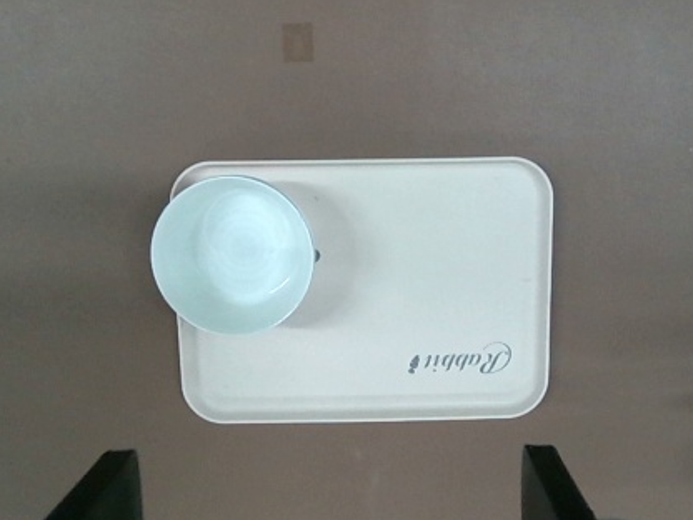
In this image, the depth of the spot at pixel (34, 69) is roughly 51.3 centimetres.
The spot at pixel (542, 515) lies at roughly 13.3 centimetres from the camera.
The camera is separated from the spot at pixel (120, 175) by 52.9 centimetres.
The estimated depth of the spot at pixel (360, 470) from the camera is 57.7 centimetres.
The spot at pixel (330, 475) sits 57.9 centimetres from the camera.
